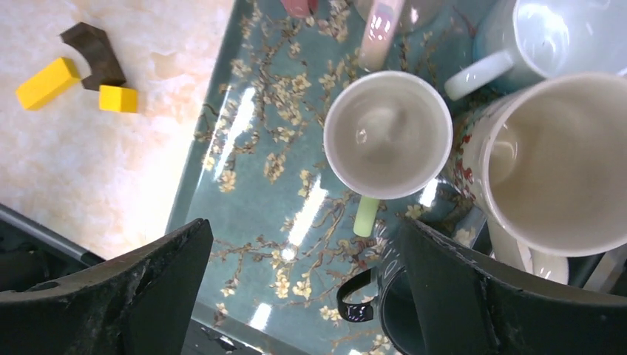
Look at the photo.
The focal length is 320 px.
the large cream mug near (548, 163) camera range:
0.24 m
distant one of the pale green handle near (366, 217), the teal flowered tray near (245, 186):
The teal flowered tray
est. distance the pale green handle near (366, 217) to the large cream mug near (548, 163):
0.15 m
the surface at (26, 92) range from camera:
0.36 m
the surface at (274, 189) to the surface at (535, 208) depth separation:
0.11 m
